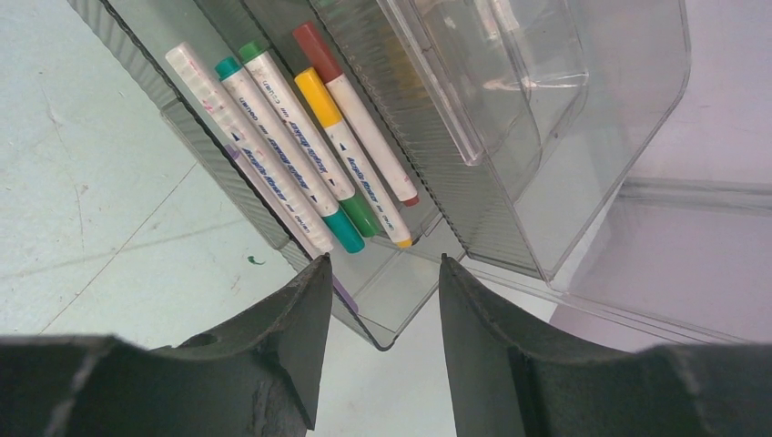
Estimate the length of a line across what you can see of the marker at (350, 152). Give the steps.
Real size ≈ 12.1 cm
Opposite edges: (302, 72), (407, 247)
Size in the image = √((407 − 302)² + (247 − 72)²) = 204 px
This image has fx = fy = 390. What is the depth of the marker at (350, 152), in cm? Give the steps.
Depth = focal length × real size ÷ size in the image = 390 × 12.1 ÷ 204 = 23.1 cm
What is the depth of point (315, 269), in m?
0.12
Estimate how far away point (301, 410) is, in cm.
9.4
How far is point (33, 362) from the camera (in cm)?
3.2
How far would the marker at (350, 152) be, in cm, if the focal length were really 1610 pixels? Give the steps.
Depth = focal length × real size ÷ size in the image = 1610 × 12.1 ÷ 204 = 95.5 cm
